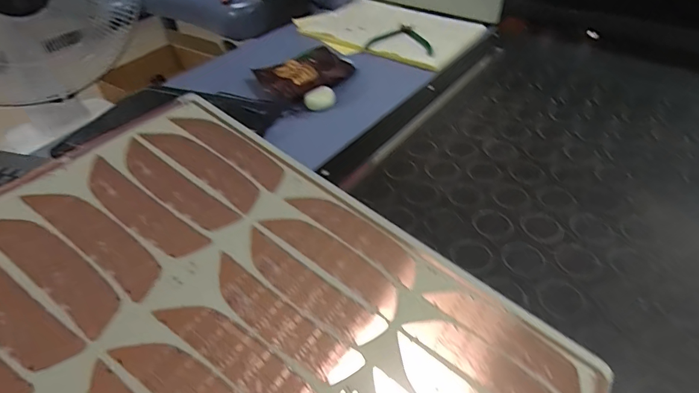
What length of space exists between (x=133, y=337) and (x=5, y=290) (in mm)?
90

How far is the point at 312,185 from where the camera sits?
15.84 inches

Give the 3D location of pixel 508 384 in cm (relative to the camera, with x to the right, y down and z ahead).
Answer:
(11.8, 14.0, 31.7)

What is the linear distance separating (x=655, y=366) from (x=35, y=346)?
45.6 cm

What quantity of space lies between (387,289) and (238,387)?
0.132 metres

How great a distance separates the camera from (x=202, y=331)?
29.5cm

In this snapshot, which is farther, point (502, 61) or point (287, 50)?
point (287, 50)

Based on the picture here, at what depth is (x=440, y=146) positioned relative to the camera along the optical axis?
0.575 metres

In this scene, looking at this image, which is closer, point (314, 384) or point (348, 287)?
point (314, 384)

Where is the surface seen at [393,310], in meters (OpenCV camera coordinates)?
(0.034, 0.088, 0.332)

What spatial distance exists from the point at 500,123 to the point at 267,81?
1.303ft

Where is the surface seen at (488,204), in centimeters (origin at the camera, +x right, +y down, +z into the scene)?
(16.0, 0.9, 49.2)

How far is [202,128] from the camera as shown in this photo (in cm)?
41.9

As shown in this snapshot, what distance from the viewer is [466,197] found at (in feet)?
1.636

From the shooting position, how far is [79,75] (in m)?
0.924

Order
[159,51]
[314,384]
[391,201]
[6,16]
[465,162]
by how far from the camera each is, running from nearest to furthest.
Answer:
[314,384]
[391,201]
[465,162]
[6,16]
[159,51]

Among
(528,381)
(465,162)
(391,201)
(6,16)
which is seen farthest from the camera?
(6,16)

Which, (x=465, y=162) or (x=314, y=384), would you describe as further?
(x=465, y=162)

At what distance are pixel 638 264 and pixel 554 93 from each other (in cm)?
34.7

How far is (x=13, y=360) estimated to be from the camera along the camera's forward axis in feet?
0.857

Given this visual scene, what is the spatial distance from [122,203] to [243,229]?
99 mm

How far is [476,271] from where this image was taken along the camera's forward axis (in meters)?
0.421

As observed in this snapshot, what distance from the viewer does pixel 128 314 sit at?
293 millimetres
